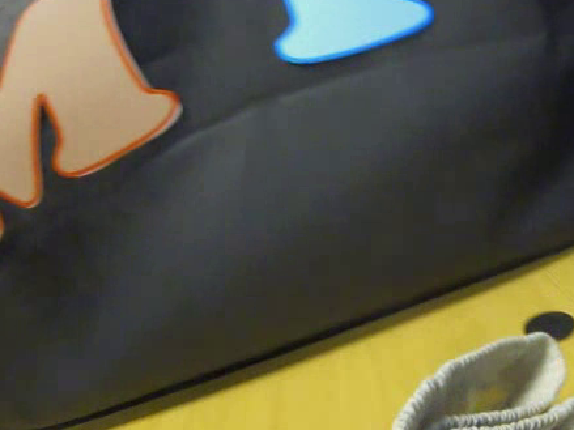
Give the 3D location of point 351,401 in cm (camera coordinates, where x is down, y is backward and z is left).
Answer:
(22.9, -40.8, -6.3)

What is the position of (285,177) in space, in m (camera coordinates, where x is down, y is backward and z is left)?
(-0.048, -0.464, 0.003)

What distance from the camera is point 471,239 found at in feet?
1.62

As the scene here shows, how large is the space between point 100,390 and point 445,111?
63.9 cm

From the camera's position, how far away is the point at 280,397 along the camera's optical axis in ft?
1.54

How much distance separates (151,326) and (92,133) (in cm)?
27.7

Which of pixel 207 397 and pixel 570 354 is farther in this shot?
pixel 207 397

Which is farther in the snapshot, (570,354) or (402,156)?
(402,156)

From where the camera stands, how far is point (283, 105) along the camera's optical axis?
1.474ft

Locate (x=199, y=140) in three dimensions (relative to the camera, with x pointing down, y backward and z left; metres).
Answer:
(-0.096, -0.455, 0.100)

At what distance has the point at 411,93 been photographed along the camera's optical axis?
1.474 feet

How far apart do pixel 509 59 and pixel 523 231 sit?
0.874ft

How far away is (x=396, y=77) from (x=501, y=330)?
0.35 meters

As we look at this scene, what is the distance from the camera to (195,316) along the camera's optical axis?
507mm

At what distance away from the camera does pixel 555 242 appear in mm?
498

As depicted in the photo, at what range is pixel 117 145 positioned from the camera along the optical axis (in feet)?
1.47

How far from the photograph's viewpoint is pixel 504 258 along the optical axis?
503 mm

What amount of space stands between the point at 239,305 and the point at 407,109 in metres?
0.33

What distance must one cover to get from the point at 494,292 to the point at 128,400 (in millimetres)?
613

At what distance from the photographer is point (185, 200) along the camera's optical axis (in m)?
0.47

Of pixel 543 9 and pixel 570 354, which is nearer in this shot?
pixel 570 354
